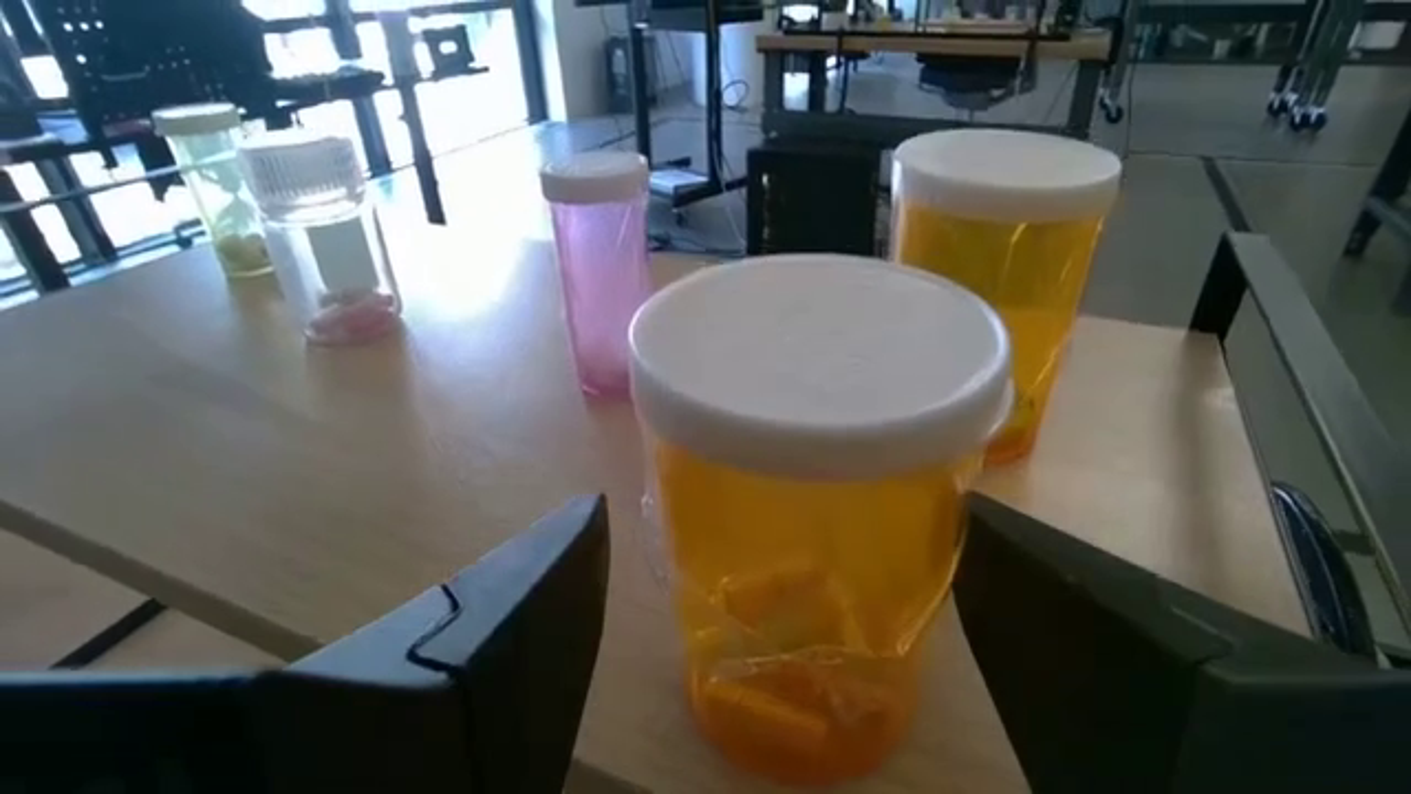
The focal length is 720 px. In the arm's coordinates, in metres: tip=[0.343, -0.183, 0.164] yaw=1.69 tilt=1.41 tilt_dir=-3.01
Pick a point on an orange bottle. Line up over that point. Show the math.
Orange bottle: pixel (819, 495)
Spot straight below the gripper: (789, 520)
Offset right in the image ~ 0.001 m
Offset up in the image ~ -0.024 m (measured in the arm's xy plane; from this camera angle, the point appears above the landing spot)
Image right, in the arm's axes = (cos(yaw), sin(yaw)) = (cos(1.69), sin(1.69)) = (-0.119, 0.993)
Image up, in the arm's axes = (-sin(yaw), cos(yaw)) = (-0.993, -0.119)
Move = offset right * image right + offset up * image up = 0.001 * (-0.119, 0.993) + (-0.024) * (-0.993, -0.119) = (0.024, 0.004) m
New position = tip + move = (0.343, -0.183) + (0.024, 0.004) = (0.367, -0.179) m
Length of the move = sqrt(0.024**2 + 0.004**2) = 0.024 m
Already lined up (within 0.02 m)? 0.024 >= 0.02, so no
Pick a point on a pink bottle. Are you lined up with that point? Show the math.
Pink bottle: pixel (598, 267)
Spot straight below the gripper: (789, 520)
Offset right in the image ~ -0.041 m
Offset up in the image ~ 0.085 m
Image right, in the arm's axes = (cos(yaw), sin(yaw)) = (cos(1.69), sin(1.69)) = (-0.119, 0.993)
Image up, in the arm's axes = (-sin(yaw), cos(yaw)) = (-0.993, -0.119)
Move = offset right * image right + offset up * image up = -0.041 * (-0.119, 0.993) + 0.085 * (-0.993, -0.119) = (-0.080, -0.051) m
New position = tip + move = (0.343, -0.183) + (-0.080, -0.051) = (0.263, -0.234) m
Length of the move = sqrt((-0.080)**2 + (-0.051)**2) = 0.095 m
Lined up (within 0.02 m)? 0.095 >= 0.02, so no
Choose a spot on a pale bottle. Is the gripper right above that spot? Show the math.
Pale bottle: pixel (327, 237)
Spot straight below the gripper: (789, 520)
Offset right in the image ~ -0.132 m
Offset up in the image ~ 0.128 m
Image right, in the arm's axes = (cos(yaw), sin(yaw)) = (cos(1.69), sin(1.69)) = (-0.119, 0.993)
Image up, in the arm's axes = (-sin(yaw), cos(yaw)) = (-0.993, -0.119)
Move = offset right * image right + offset up * image up = -0.132 * (-0.119, 0.993) + 0.128 * (-0.993, -0.119) = (-0.111, -0.146) m
New position = tip + move = (0.343, -0.183) + (-0.111, -0.146) = (0.232, -0.329) m
Length of the move = sqrt((-0.111)**2 + (-0.146)**2) = 0.183 m
Lined up (within 0.02 m)? 0.183 >= 0.02, so no
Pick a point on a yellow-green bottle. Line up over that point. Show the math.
Yellow-green bottle: pixel (203, 188)
Spot straight below the gripper: (789, 520)
Offset right in the image ~ -0.206 m
Offset up in the image ~ 0.185 m
Image right, in the arm's axes = (cos(yaw), sin(yaw)) = (cos(1.69), sin(1.69)) = (-0.119, 0.993)
Image up, in the arm's axes = (-sin(yaw), cos(yaw)) = (-0.993, -0.119)
Move = offset right * image right + offset up * image up = -0.206 * (-0.119, 0.993) + 0.185 * (-0.993, -0.119) = (-0.159, -0.227) m
New position = tip + move = (0.343, -0.183) + (-0.159, -0.227) = (0.184, -0.410) m
Length of the move = sqrt((-0.159)**2 + (-0.227)**2) = 0.277 m
Already lined up (within 0.02 m)? 0.277 >= 0.02, so no
